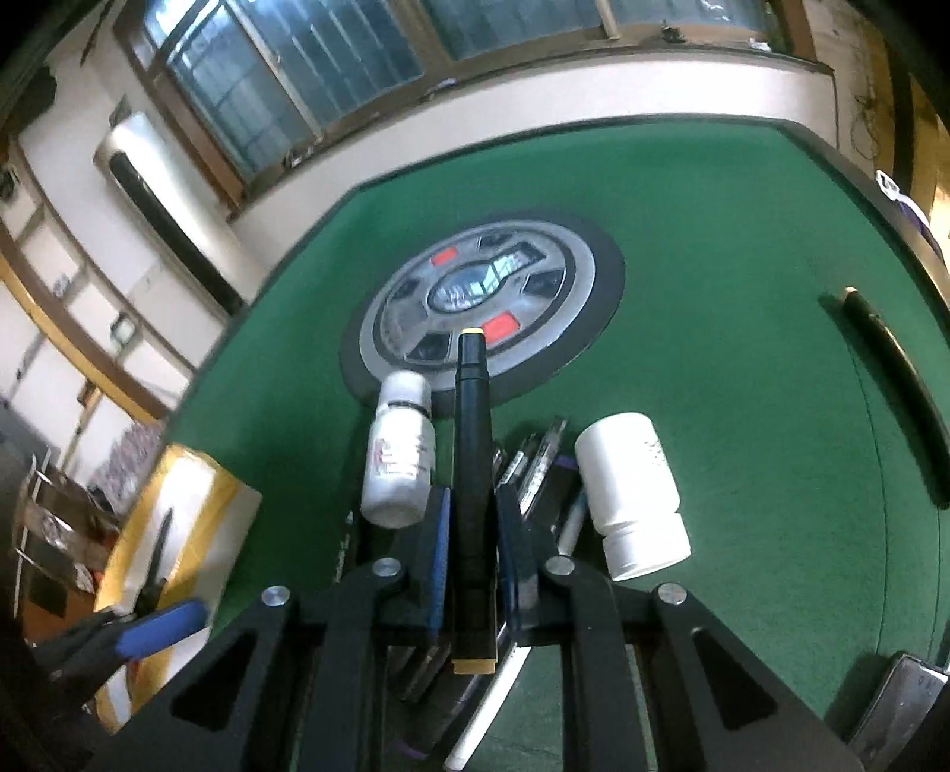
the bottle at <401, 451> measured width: 3.2 centimetres
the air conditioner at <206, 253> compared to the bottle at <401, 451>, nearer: The bottle
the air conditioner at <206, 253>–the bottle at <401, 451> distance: 182.6 centimetres
